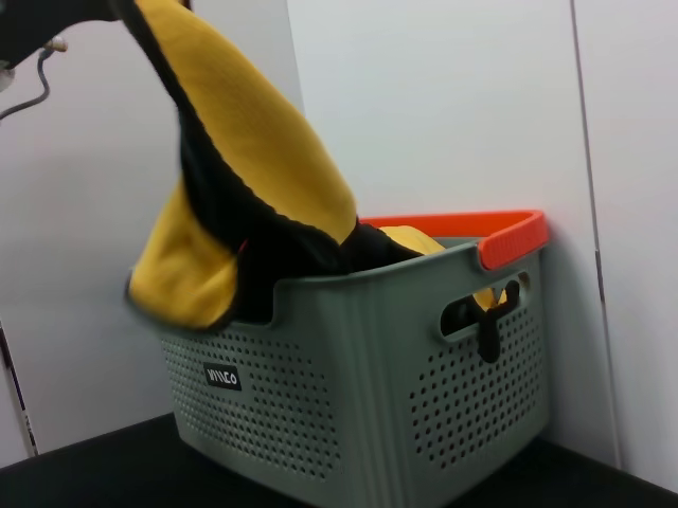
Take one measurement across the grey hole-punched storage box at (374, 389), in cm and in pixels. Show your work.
Real span ≈ 35.4 cm
Endpoints: (183, 439), (543, 347)
Apparent span = √((543 − 183)² + (439 − 347)²) = 372 px
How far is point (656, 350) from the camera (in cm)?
51.8
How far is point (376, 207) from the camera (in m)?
0.76
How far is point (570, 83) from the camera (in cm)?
52.8
